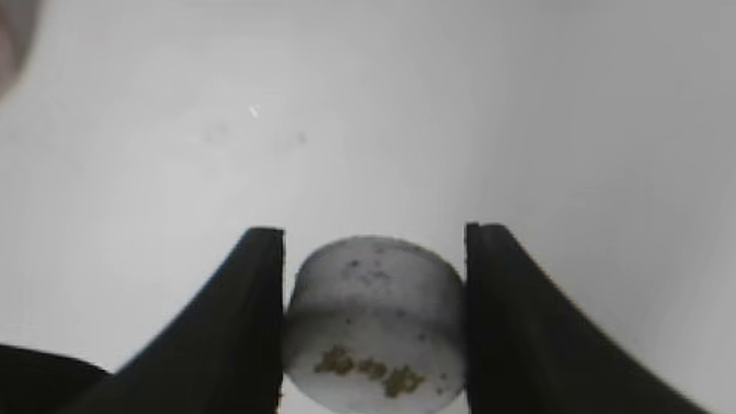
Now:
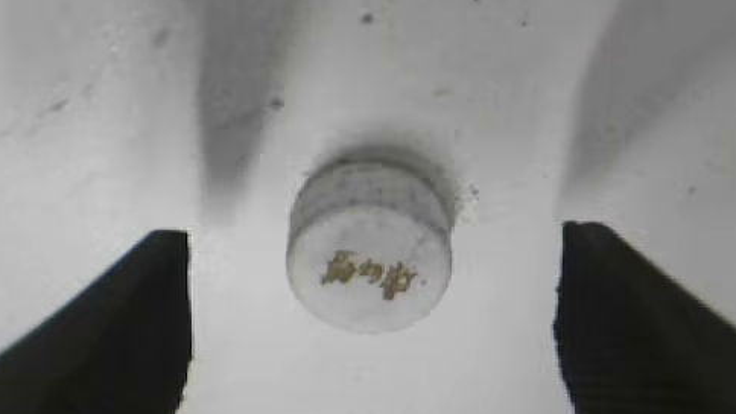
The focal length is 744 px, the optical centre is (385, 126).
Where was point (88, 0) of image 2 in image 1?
[274, 144]
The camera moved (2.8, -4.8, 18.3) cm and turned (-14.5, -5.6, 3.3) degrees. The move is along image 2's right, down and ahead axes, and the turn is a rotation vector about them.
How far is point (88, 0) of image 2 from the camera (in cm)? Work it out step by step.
Same point in image 1: (274, 144)
Lens distortion: small
With the camera's turn undone = (274, 144) rotated by (14.5, 5.6, -3.3) degrees = (342, -42)
Shift in x = 342 − 88 = 254 px
Pixels from centre = 342 − 385 = -43 px
Depth = (focal length × move right − pixels from centre × move ahead) / shift = (744 × 2.8 − (-43) × 18.3) / 254 = (2083.2 − (-786.9)) / 254 = 2870.1 / 254 = 11.3 cm
